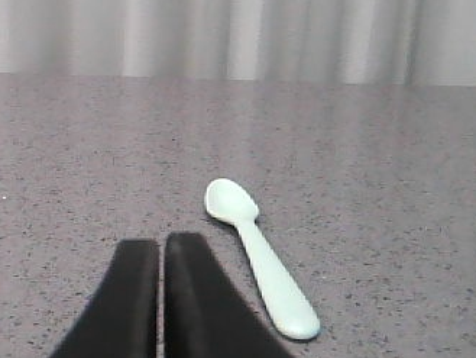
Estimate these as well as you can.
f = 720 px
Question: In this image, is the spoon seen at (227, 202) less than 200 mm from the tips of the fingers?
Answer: no

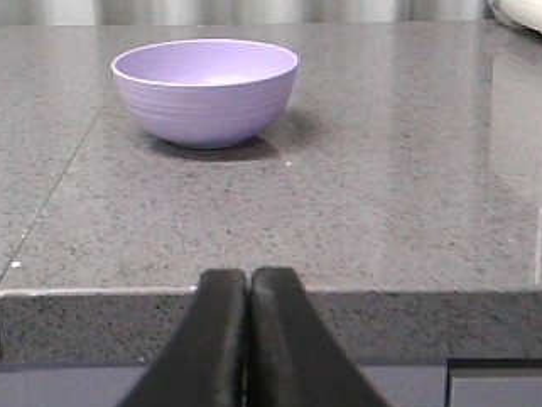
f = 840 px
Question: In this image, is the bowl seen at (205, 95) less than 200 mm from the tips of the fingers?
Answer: no

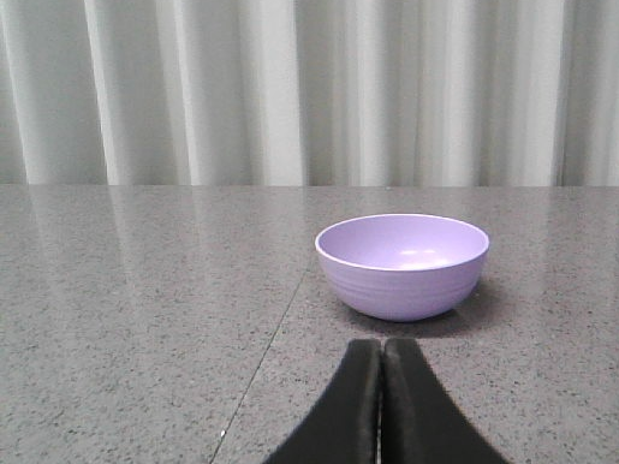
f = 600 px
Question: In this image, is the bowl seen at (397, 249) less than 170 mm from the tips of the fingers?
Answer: no

